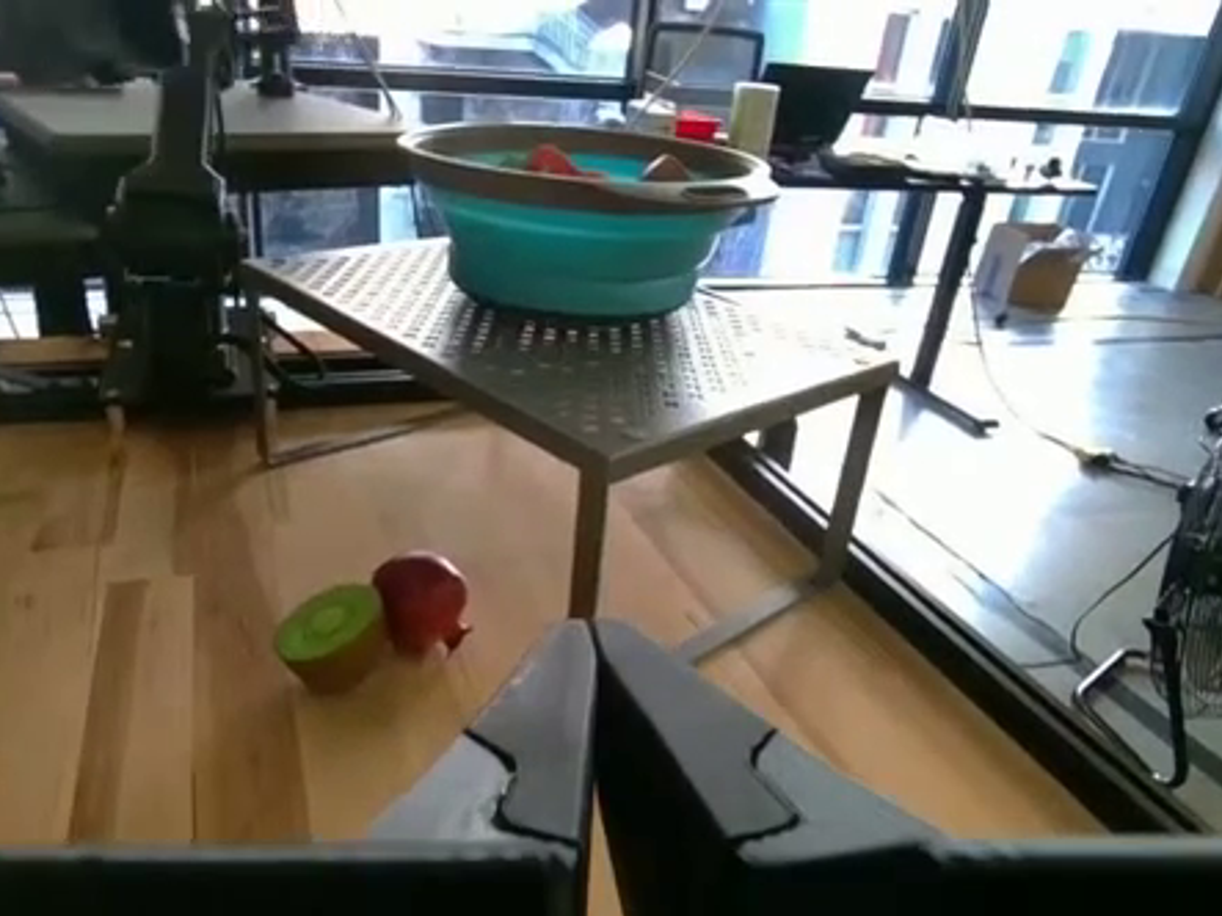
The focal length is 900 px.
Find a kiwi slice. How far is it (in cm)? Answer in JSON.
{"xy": [329, 633], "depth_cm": 40.0}
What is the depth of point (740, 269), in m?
3.916
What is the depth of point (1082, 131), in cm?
415.8
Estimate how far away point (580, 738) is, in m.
0.073
